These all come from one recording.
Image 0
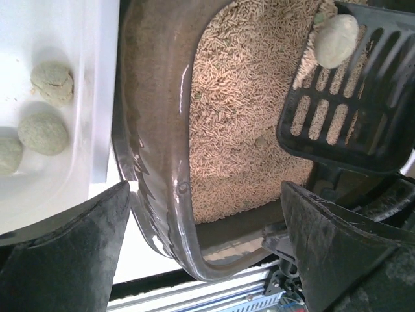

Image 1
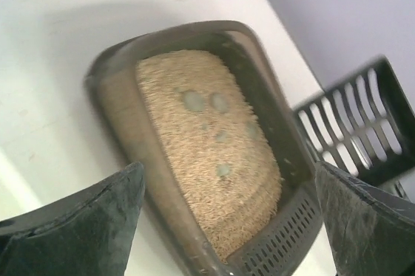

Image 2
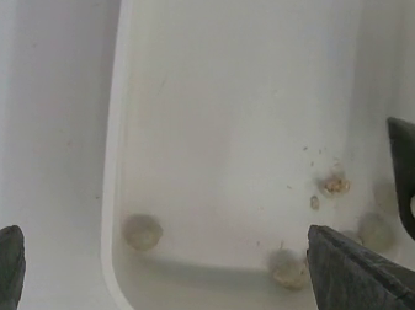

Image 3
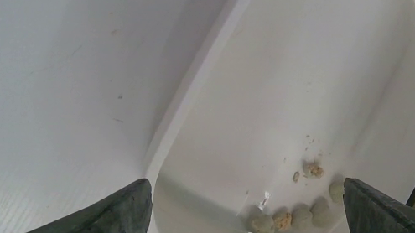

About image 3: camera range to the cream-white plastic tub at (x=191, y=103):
24.3 centimeters
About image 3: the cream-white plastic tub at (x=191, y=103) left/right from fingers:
left: 4.2 centimeters
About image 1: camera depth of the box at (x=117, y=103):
28.8 centimeters
